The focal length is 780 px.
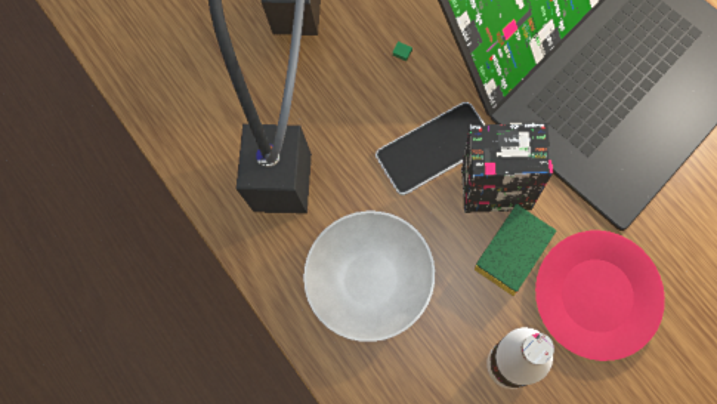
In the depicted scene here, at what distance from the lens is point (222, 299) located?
6.099 ft

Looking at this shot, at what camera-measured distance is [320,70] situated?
3.635 ft

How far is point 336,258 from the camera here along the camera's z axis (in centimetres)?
102.6

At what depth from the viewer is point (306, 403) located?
1.78 m

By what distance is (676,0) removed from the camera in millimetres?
1089

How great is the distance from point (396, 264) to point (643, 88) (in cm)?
42.5

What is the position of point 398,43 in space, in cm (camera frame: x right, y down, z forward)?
(5.6, -22.5, 109.9)

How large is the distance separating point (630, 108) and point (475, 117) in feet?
0.71

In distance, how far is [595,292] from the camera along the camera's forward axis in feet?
3.27

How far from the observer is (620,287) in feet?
3.26

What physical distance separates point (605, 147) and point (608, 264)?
0.16 m

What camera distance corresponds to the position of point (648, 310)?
97.7 cm

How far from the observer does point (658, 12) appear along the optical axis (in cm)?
108.5

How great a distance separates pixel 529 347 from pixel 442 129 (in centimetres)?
39.0

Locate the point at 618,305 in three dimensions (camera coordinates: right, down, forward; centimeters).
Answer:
(33.6, 13.4, 98.9)

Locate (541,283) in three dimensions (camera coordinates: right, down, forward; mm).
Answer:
(235, 105, 991)
